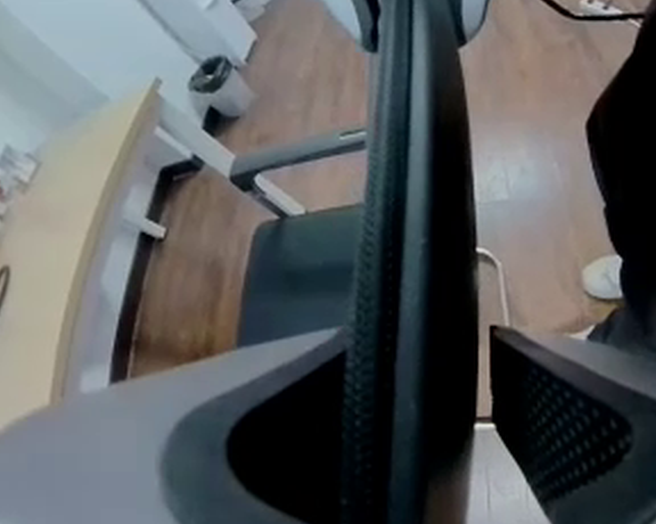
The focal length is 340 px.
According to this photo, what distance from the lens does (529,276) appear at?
928 mm

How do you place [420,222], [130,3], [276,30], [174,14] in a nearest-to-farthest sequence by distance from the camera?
[420,222] → [130,3] → [174,14] → [276,30]

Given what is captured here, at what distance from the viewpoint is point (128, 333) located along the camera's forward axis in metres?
1.804

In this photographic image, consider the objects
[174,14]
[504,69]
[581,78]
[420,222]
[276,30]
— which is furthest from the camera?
[276,30]

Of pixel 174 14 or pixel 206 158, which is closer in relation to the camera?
pixel 206 158

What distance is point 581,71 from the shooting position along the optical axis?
3.013 ft

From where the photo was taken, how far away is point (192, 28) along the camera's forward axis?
1.824 m

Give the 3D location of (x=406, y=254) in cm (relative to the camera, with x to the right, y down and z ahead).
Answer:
(1.9, -0.2, 8.4)

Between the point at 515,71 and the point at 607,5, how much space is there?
1.926ft

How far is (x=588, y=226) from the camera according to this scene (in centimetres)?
84.9

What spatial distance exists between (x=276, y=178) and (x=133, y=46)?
101.7 centimetres

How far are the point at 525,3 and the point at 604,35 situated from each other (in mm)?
449

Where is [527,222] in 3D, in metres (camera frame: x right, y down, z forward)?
(0.618, -0.100, 0.957)

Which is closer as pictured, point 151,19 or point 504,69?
point 504,69

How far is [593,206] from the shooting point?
84.7 centimetres

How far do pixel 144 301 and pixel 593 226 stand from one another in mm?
2036

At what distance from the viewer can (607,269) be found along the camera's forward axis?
2.585ft

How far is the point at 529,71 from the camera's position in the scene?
3.410 ft

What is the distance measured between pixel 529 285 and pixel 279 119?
143.8cm

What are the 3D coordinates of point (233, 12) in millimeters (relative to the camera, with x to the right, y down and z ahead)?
(-739, -1599, 1952)

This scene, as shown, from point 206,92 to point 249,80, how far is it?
42.3 cm

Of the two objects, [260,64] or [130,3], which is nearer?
[130,3]

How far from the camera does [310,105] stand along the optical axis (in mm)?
1641
